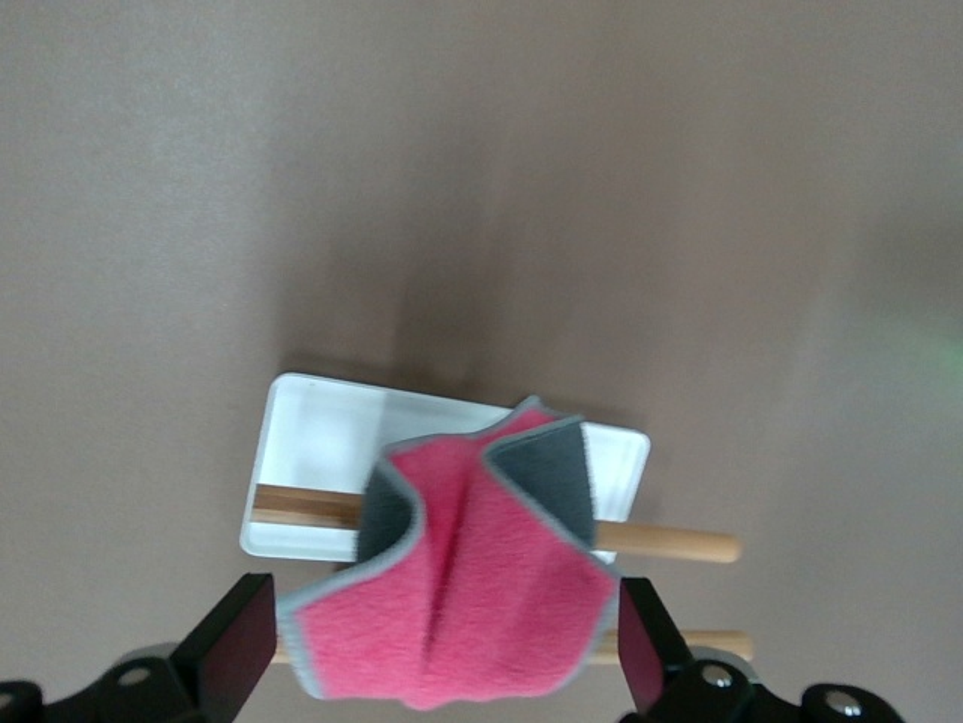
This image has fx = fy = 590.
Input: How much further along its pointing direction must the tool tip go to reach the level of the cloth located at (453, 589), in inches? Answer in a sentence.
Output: Along the gripper's pointing direction, the cloth located at (453, 589) lies ahead of the fingertips by 2.0 in.
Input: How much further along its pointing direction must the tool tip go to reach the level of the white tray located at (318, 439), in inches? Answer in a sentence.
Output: Along the gripper's pointing direction, the white tray located at (318, 439) lies ahead of the fingertips by 6.4 in.
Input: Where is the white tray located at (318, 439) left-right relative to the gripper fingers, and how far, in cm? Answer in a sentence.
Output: The arm's lateral step to align the jaws with the white tray located at (318, 439) is 8.4 cm to the left.
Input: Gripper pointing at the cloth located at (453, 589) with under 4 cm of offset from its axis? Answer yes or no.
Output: Yes.
